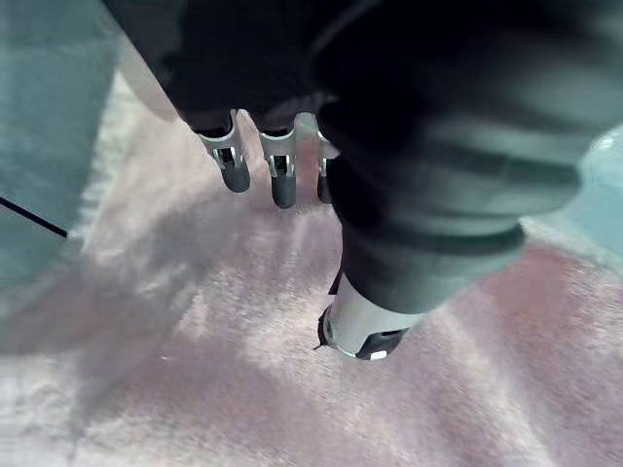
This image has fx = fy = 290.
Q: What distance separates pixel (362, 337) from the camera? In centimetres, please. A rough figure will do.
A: 9 cm.
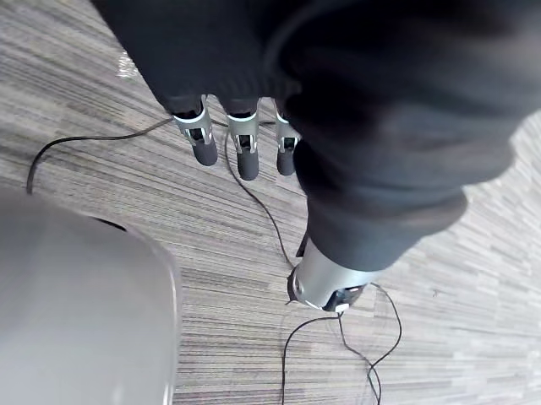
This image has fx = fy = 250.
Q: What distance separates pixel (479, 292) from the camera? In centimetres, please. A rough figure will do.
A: 128 cm.
